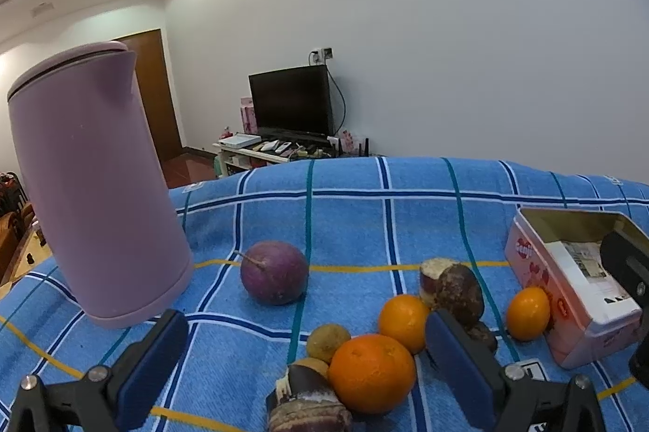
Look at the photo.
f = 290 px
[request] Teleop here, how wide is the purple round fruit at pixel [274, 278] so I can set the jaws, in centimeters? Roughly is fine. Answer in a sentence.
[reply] Edge to edge, the purple round fruit at pixel [274, 278] spans 5 centimeters.
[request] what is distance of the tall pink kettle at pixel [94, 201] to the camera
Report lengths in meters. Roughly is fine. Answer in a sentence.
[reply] The tall pink kettle at pixel [94, 201] sits 0.17 meters from the camera.
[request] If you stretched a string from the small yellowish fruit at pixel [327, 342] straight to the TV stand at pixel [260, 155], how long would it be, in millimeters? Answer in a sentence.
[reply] The actual distance between the small yellowish fruit at pixel [327, 342] and the TV stand at pixel [260, 155] is close to 1756 millimeters.
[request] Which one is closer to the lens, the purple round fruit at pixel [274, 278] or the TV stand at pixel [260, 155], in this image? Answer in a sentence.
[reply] The purple round fruit at pixel [274, 278] and the TV stand at pixel [260, 155] differ in depth, and the closer of them is the purple round fruit.
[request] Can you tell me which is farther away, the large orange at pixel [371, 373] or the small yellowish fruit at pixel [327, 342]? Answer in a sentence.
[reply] In terms of distance to the camera, between the large orange at pixel [371, 373] and the small yellowish fruit at pixel [327, 342] the larger belongs to the small yellowish fruit.
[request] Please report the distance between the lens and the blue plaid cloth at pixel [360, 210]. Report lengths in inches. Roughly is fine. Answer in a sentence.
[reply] The distance between the lens and the blue plaid cloth at pixel [360, 210] is 11 inches.
